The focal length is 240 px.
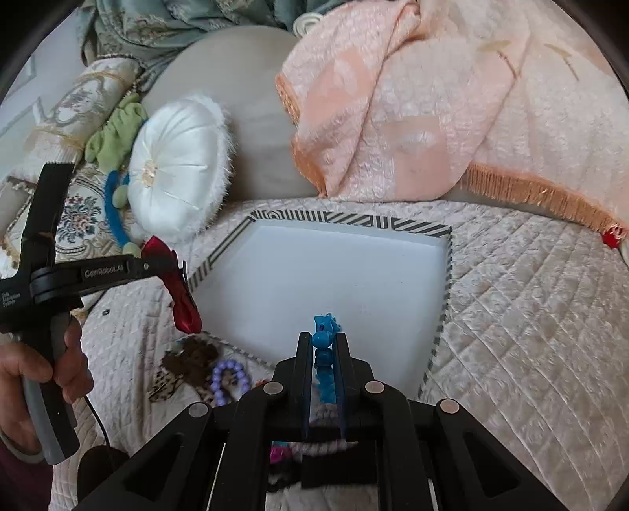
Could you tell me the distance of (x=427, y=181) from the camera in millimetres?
343

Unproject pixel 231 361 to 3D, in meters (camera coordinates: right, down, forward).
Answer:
(-0.095, 0.091, 0.248)

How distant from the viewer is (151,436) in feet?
0.650

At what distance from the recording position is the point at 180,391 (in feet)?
0.786

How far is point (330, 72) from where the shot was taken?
0.966ft

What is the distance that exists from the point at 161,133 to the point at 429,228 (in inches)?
22.68

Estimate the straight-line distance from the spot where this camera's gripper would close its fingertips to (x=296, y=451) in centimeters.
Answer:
12.5

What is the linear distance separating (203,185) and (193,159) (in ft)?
0.205

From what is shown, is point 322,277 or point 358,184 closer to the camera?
point 322,277

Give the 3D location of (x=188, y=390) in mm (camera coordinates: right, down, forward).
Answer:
(-153, 133, 239)

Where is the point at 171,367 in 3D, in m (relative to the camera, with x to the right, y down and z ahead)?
(-0.161, 0.098, 0.223)

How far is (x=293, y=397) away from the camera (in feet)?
0.236

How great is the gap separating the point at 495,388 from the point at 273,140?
0.558 meters

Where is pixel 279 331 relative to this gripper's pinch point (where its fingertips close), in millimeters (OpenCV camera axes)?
(-43, 23, 140)

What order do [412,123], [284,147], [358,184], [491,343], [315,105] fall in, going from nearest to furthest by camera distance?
[491,343] < [412,123] < [315,105] < [358,184] < [284,147]

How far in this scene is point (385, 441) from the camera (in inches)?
1.95

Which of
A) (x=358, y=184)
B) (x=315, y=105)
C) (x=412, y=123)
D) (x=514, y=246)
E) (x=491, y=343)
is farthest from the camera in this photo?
(x=358, y=184)

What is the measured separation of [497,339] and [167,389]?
14.96 inches

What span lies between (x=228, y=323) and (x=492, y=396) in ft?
1.020

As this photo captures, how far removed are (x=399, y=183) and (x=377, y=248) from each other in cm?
14.4

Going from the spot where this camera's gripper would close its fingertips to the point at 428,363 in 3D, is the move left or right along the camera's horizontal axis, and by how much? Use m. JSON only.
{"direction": "right", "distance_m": 0.093}

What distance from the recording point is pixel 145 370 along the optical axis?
0.893ft

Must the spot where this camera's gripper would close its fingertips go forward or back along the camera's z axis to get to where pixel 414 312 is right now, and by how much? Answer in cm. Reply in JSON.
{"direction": "forward", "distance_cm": 11.1}

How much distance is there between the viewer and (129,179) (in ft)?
1.689

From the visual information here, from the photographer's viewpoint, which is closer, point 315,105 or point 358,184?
point 315,105

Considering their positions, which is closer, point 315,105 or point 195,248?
point 315,105

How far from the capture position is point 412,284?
0.265 m
